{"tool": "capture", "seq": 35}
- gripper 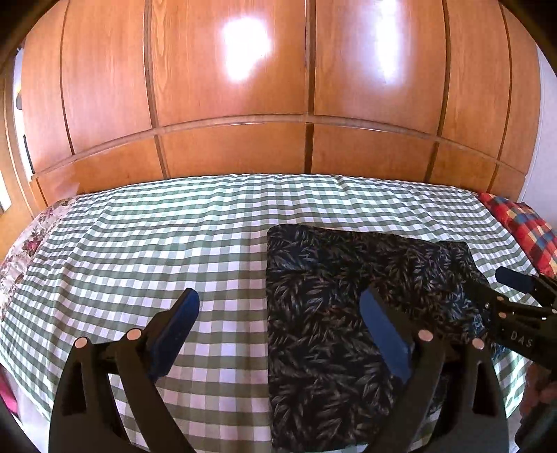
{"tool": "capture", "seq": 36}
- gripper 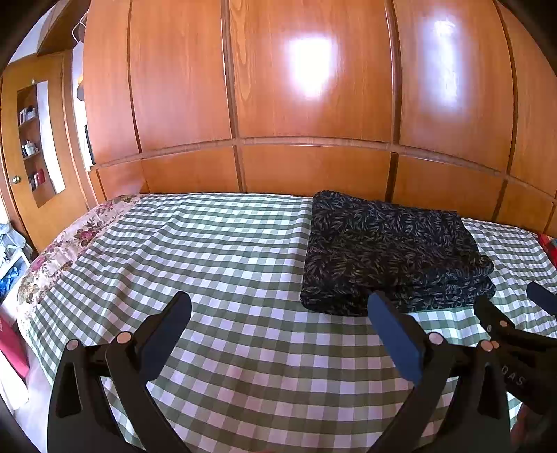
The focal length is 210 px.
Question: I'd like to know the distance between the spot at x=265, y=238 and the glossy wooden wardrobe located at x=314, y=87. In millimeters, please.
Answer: The glossy wooden wardrobe located at x=314, y=87 lies at a distance from the spot at x=265, y=238 of about 352 mm.

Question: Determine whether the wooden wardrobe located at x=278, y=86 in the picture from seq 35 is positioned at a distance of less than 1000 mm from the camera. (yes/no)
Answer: yes

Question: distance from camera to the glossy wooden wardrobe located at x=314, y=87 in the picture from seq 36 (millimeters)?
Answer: Judging by eye, the glossy wooden wardrobe located at x=314, y=87 in the picture from seq 36 is 393 mm from the camera.

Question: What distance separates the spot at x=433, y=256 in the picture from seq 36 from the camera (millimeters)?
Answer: The picture puts the spot at x=433, y=256 in the picture from seq 36 at a depth of 248 mm.

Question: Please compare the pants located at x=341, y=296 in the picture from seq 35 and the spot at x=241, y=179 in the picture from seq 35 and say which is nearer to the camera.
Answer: The pants located at x=341, y=296 in the picture from seq 35 and the spot at x=241, y=179 in the picture from seq 35 differ in depth, and the closer of them is the pants located at x=341, y=296 in the picture from seq 35.

